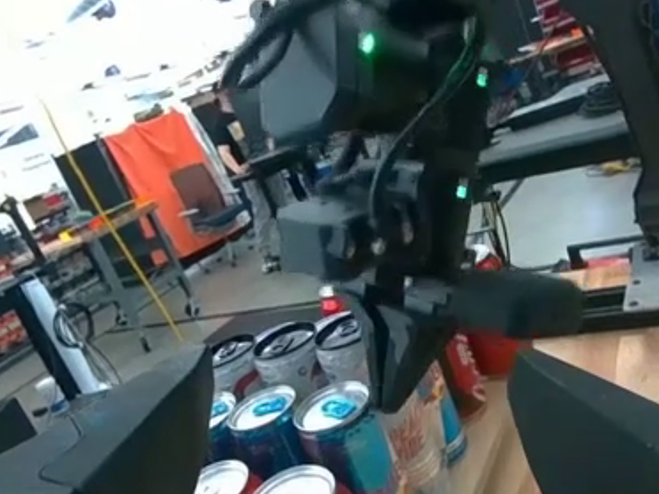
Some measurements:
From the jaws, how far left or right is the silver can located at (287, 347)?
2.8 centimeters left
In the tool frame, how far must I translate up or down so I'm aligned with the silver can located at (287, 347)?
14.7 centimeters down
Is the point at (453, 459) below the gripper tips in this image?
yes
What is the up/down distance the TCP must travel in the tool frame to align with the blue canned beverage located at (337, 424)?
14.9 centimeters down
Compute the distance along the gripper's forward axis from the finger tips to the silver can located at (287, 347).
roughly 29.2 centimeters
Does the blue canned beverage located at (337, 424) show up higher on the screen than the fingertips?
no
